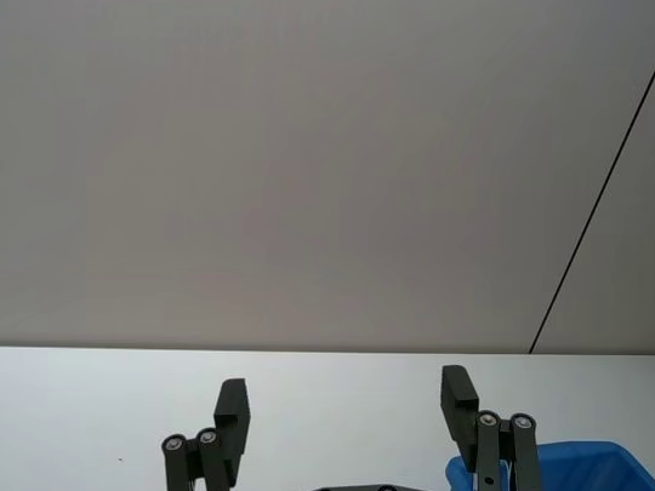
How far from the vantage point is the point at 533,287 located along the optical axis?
604mm

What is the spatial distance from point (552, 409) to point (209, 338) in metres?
0.401

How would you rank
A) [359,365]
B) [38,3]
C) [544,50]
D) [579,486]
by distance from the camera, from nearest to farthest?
[38,3], [579,486], [544,50], [359,365]

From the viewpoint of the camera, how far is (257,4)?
390mm

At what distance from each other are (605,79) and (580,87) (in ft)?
0.096

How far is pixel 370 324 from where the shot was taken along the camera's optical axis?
1.877 feet

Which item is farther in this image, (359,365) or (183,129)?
(359,365)

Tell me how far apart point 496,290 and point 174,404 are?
391 millimetres

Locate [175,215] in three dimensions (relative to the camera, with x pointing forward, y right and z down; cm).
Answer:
(45.6, -14.6, -2.9)

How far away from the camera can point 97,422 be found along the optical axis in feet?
1.325

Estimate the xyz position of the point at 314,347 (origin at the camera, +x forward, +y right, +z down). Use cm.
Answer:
(56.6, -1.5, 11.9)

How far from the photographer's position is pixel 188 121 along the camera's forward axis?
16.54 inches

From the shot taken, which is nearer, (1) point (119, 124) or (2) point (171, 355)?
(1) point (119, 124)

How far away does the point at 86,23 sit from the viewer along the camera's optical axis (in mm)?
371

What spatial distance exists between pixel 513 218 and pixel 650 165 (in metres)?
0.176

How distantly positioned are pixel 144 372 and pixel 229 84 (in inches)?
11.18

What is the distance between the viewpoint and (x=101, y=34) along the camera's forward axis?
37.7 cm

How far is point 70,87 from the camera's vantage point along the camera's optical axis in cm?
39.0

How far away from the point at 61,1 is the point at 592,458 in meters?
0.572

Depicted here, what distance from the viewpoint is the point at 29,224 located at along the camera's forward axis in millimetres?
433

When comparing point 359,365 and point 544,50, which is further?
point 359,365

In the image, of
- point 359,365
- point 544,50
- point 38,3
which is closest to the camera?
point 38,3

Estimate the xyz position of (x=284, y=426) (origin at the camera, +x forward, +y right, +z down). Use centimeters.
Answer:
(45.0, -4.0, 16.8)
